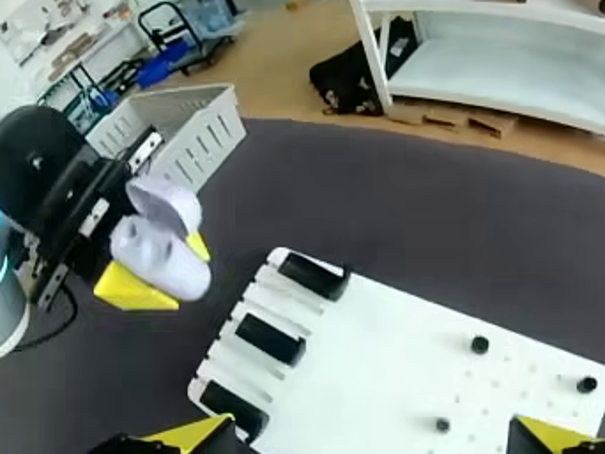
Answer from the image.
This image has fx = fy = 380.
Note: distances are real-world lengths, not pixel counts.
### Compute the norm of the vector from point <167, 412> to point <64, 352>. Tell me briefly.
My estimate is 22.7 cm.

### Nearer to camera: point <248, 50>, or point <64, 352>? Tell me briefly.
Point <64, 352> is in front.

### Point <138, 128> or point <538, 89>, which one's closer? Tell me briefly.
Point <138, 128> is the nearer one.

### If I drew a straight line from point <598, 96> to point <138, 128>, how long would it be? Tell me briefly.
Estimated: 154.9 cm.

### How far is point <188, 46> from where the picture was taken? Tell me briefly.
It's 302.5 cm away.

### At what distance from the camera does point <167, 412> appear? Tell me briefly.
That's 29.4 cm.

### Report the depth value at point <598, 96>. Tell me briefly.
The camera is 108.3 cm from point <598, 96>.

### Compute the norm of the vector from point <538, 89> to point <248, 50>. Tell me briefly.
Approximately 234.1 cm.

